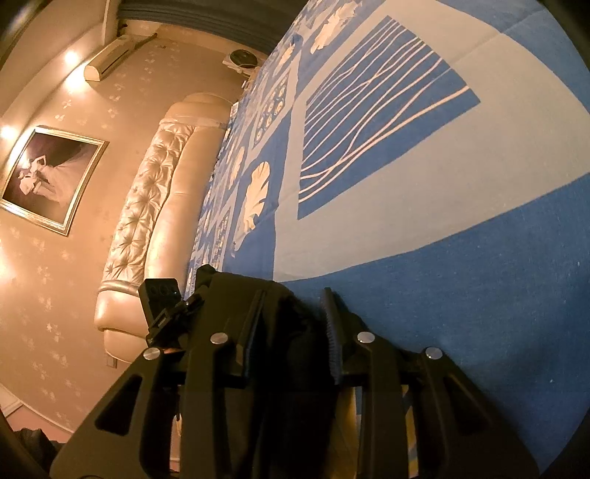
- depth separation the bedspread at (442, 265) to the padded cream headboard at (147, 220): 112.2 cm
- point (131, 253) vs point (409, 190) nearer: point (409, 190)
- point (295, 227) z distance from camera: 18.3 cm
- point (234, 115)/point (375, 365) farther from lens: point (234, 115)
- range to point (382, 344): 7.0 cm
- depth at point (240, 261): 30.1 cm
